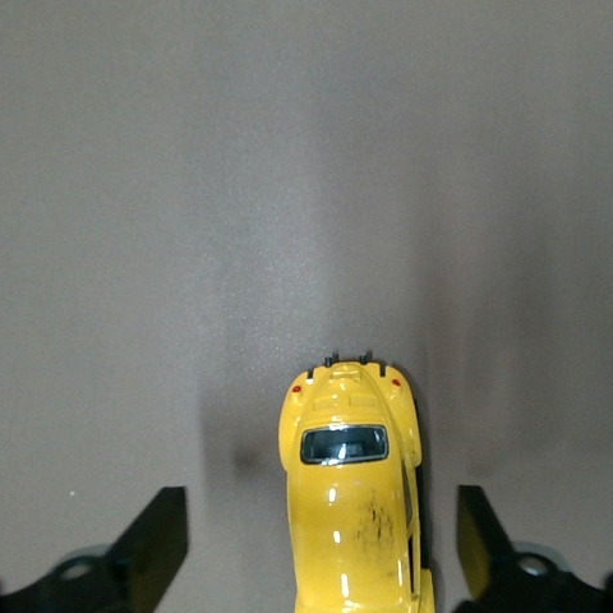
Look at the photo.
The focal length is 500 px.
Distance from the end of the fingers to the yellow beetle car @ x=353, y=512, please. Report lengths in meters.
0.022 m
